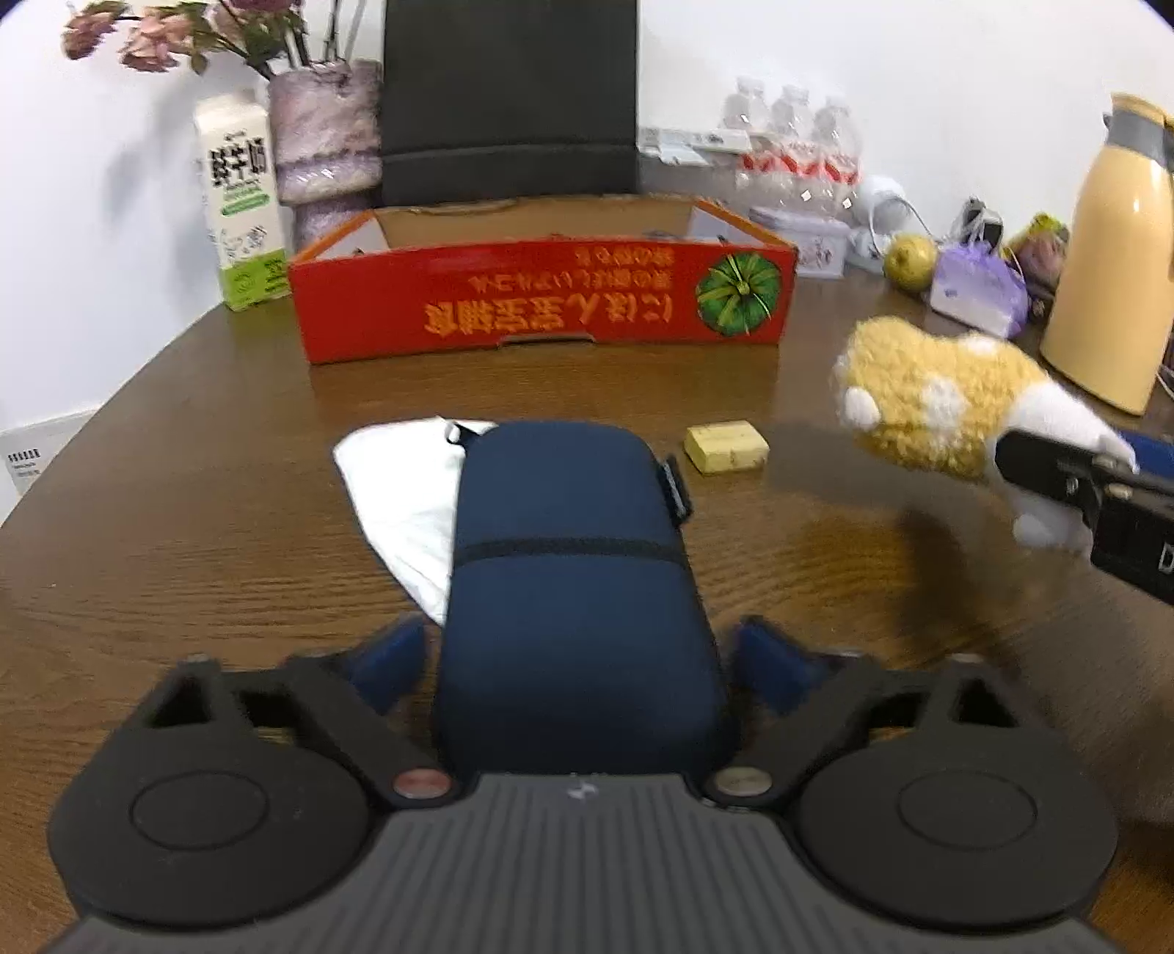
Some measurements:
Of the brown wooden table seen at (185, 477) and the navy pouch, nearest the camera position is the navy pouch.
The distance between the lens and the small yellow block is 22.7cm.
Of the red cardboard box and the white cloth, the more distant from the viewpoint is the red cardboard box.
